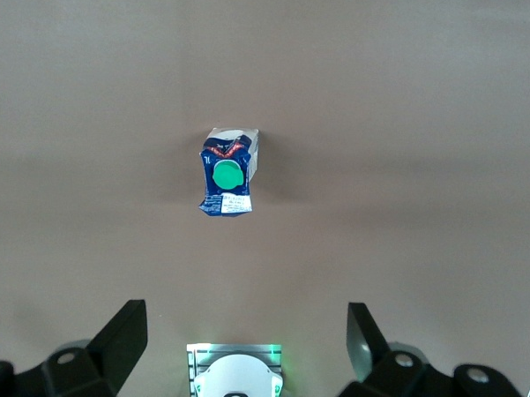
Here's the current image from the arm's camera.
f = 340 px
The sideways correction needed to align the end effector with the green cap is 3.7 cm to the left.
To line up on the green cap, the camera view shows the gripper should go up.
Measured along the approach axis, the fingertips are short of the green cap by 23.2 cm.
